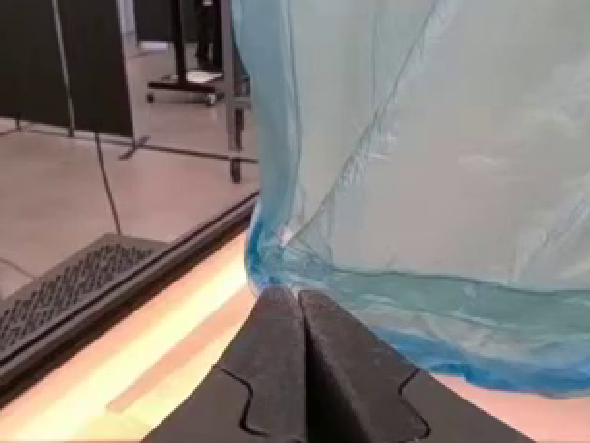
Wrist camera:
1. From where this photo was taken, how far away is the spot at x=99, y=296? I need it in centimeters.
45.6 centimeters or so.
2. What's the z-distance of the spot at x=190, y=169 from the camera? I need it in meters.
The spot at x=190, y=169 sits about 3.435 meters away.
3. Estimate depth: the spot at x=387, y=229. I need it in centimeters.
Roughly 22.9 centimeters.
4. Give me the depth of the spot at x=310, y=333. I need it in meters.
Approximately 0.088 meters.
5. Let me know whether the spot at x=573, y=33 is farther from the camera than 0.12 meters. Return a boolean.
true
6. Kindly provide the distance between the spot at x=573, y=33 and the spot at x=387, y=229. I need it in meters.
Close to 0.086 meters.
